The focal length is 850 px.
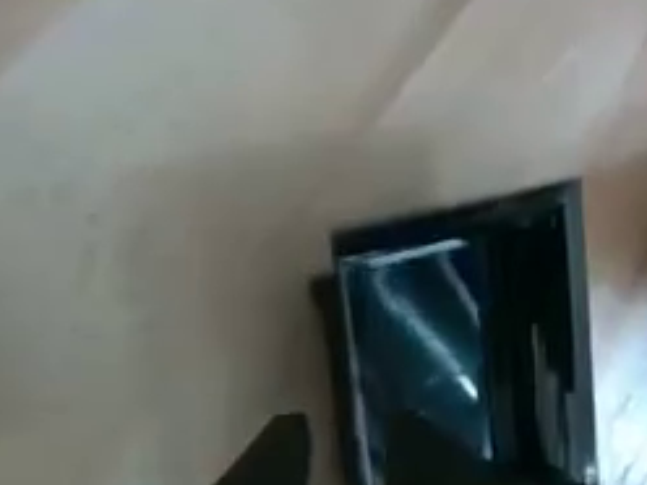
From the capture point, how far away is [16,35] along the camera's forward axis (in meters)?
0.106

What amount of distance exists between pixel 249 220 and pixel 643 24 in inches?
4.85

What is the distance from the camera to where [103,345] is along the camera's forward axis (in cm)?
11.3

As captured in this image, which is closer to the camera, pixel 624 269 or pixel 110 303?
pixel 110 303

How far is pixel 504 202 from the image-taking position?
0.511 feet

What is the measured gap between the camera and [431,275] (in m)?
0.142

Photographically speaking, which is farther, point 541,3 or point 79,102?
point 541,3

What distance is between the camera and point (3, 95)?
10.5 centimetres

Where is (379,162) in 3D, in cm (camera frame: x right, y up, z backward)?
(0.9, 1.3, -14.8)

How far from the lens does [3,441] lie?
104mm

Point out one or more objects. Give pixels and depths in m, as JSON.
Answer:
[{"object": "square plate", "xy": [481, 361], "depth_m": 0.150}]

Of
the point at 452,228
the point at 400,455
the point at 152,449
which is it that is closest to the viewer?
the point at 400,455

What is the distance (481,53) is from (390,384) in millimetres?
68

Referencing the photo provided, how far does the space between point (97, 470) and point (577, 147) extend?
125mm

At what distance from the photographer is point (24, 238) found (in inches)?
4.20

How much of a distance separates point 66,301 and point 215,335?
0.079 ft

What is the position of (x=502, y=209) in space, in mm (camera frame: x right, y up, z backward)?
(31, 5, -153)

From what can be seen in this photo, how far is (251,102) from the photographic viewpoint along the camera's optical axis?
130mm
